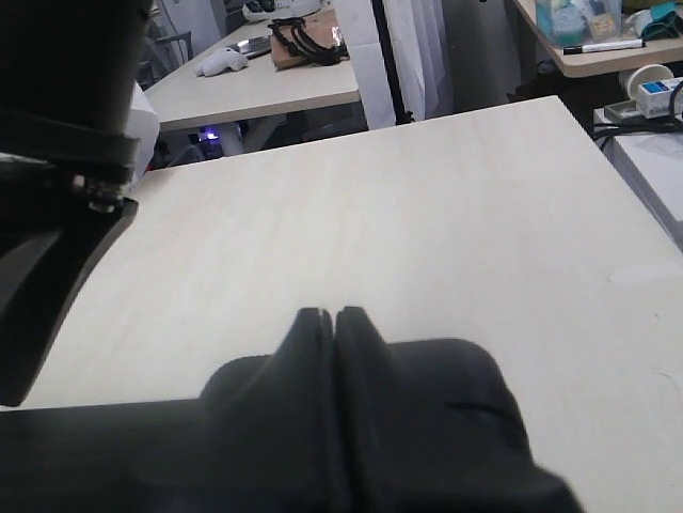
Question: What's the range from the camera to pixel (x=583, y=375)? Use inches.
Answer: 13.7

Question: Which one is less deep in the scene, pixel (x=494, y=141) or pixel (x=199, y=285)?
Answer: pixel (x=199, y=285)

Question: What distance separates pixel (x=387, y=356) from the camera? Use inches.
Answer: 3.6

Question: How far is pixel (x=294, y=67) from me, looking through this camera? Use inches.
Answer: 61.3

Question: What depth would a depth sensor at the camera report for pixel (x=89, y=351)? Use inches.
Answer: 19.4

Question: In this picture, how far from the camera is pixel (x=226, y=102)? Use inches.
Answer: 56.4

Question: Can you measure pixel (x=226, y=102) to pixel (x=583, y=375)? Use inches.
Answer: 49.7

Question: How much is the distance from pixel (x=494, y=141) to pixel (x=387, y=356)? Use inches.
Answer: 23.5

